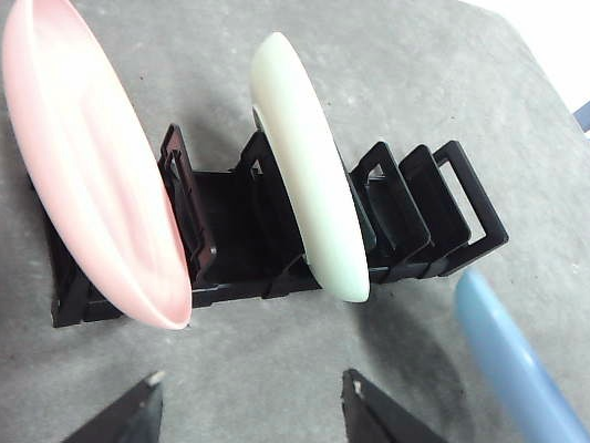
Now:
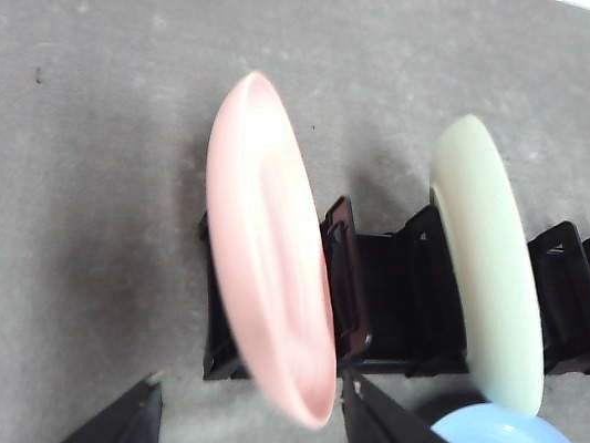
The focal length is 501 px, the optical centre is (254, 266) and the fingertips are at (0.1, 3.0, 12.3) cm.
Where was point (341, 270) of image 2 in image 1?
[184, 203]
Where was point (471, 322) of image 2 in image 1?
[303, 228]
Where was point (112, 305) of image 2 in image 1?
out of view
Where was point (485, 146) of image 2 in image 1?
[291, 57]
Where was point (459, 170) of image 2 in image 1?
[272, 82]
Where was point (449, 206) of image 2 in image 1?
[269, 121]
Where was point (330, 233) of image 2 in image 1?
[167, 167]
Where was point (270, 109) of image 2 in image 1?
[78, 35]
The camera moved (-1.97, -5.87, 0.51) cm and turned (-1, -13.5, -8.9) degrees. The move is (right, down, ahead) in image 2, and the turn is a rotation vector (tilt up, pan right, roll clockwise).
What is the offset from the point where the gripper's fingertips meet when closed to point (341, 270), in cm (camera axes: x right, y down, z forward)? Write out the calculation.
Match in image 1: (184, 203)
Lens distortion: small
Without the rotation = (184, 203) rotated by (1, 13.5, 8.9) degrees = (313, 193)
Shift in y = 193 − 270 = -77 px
Pixels from centre = 193 − 266 = -73 px
Depth = (focal length × move down − pixels from centre × move ahead) ÷ shift = (501 × (-5.87) − (-73) × 0.51) ÷ (-77) = (-2940.87 − (-37.23)) ÷ (-77) = -2903.64 ÷ (-77) = 37.7 cm
Right of the camera = (x − centre x) × depth ÷ focal length = (341 − 254) × 37.7 ÷ 501 = 6.5 cm
Down from the camera = (y − centre y) × depth ÷ focal length = (270 − 266) × 37.7 ÷ 501 = 0.3 cm
Offset = (right, down, depth) − fingertips = (6.5, 0.3, 37.7) − (0.1, 3.0, 12.3) = (6.4, -2.7, 25.4) cm
Would the fingertips close on that exact spot? no
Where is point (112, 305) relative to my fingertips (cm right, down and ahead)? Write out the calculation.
Match in image 1: out of view, so can't triangulate
Depth by eye ≈ 34.2 cm
Right of the camera = (x − centre x) × depth ÷ focal length = (112 − 254) × 34.2 ÷ 501 = -9.7 cm
Down from the camera = (y − centre y) × depth ÷ focal length = (305 − 266) × 34.2 ÷ 501 = 2.7 cm
Offset = (right, down, depth) − fingertips = (-9.7, 2.7, 34.2) − (0.1, 3.0, 12.3) = (-9.8, -0.3, 21.9) cm
Would the fingertips close on that exact spot? no
